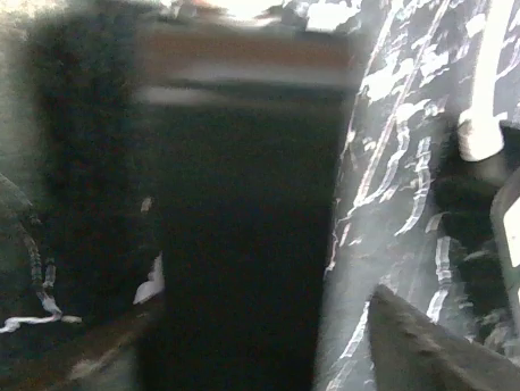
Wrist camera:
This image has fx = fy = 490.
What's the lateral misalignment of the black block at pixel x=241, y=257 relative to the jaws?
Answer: Left 0.6 centimetres.
